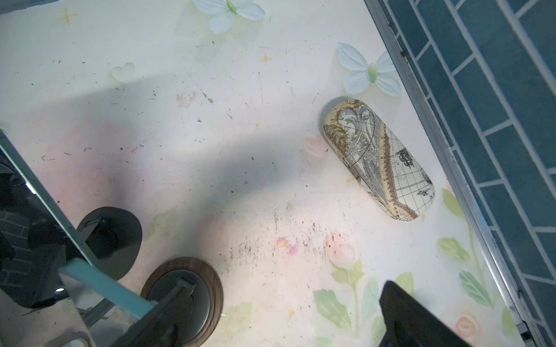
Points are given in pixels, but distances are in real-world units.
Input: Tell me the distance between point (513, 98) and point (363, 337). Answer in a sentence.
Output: They're about 314 mm apart.
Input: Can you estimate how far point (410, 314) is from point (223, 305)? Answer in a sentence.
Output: They're about 219 mm apart.
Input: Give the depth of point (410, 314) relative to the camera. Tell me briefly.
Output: Approximately 66 mm.
